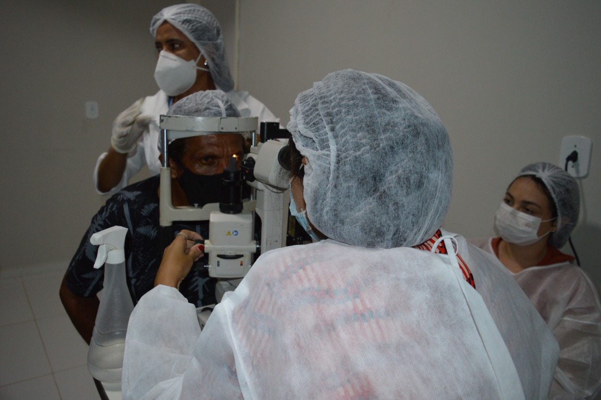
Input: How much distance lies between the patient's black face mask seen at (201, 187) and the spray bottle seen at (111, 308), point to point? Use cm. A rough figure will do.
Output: About 33 centimetres apart.
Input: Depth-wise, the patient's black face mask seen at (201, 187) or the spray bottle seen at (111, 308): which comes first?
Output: the spray bottle
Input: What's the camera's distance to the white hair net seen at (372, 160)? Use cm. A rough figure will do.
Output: 65 centimetres.
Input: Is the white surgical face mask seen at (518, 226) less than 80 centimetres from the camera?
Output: no
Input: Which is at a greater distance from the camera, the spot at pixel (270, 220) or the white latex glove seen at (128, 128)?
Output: The white latex glove seen at (128, 128) is further.
